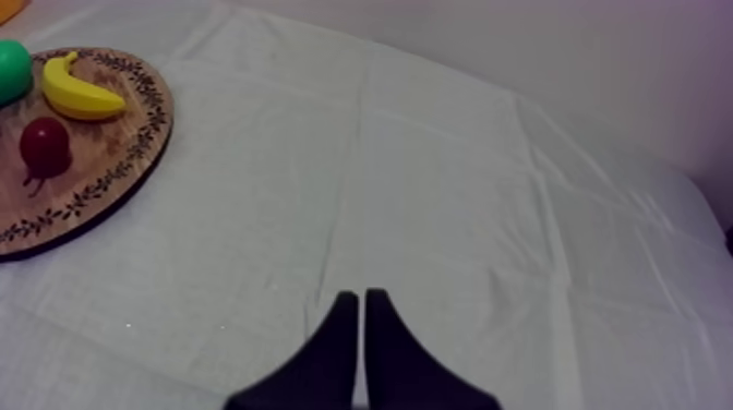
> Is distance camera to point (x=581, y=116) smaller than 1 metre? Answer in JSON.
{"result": true}
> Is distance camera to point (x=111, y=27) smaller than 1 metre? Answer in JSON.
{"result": true}
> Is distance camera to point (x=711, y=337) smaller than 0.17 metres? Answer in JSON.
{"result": false}
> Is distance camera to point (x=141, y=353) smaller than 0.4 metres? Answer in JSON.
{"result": true}
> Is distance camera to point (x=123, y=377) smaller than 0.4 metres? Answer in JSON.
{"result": true}
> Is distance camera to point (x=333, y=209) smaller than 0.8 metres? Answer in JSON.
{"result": true}
